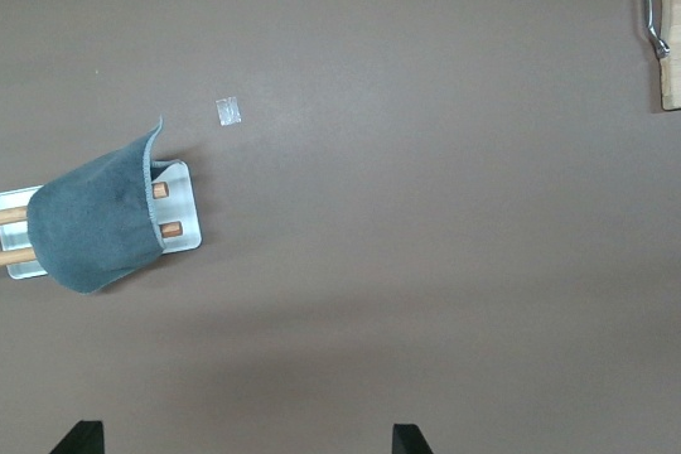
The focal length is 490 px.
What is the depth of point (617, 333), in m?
0.602
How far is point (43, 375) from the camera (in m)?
0.613
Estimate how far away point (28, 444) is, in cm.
62.3
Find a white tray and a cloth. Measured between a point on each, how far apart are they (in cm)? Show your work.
White tray: pixel (178, 207), depth ≈ 58.7 cm
Cloth: pixel (93, 230), depth ≈ 45.4 cm
Gap in the image plane ≈ 6.0 cm
Depth gap = 58.7 - 45.4 = 13.3 cm
Total distance = sqrt(gap in the image plane^2 + depth gap^2) = sqrt(6.0^2 + 13.3^2) = 14.6 cm
